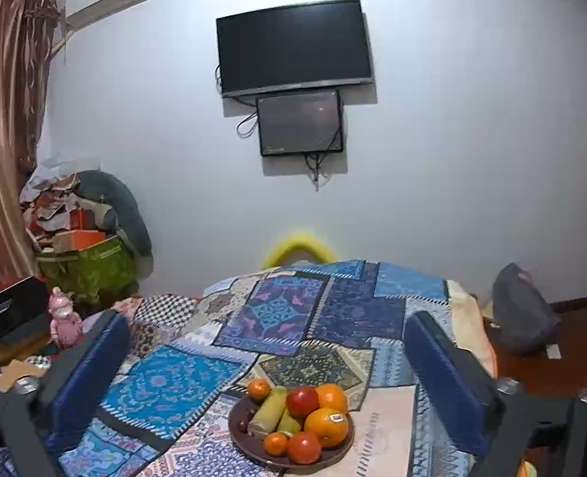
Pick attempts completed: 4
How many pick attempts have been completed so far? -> 4 pick attempts have been completed.
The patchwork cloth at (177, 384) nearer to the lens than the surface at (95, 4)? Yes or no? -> yes
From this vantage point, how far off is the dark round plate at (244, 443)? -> 41 centimetres
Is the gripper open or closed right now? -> The gripper is open, with its two jaws wide apart.
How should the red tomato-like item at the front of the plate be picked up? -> Grip it gently around its sides so that its skin doesn't get bruised or split.
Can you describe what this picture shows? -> A plate of mixed fruit or vegetables sits on a patchwork cloth between two gripper jaws, with a black screen mounted on the pale wall behind and piled belongings on the left.
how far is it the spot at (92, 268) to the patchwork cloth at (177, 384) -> 121 centimetres
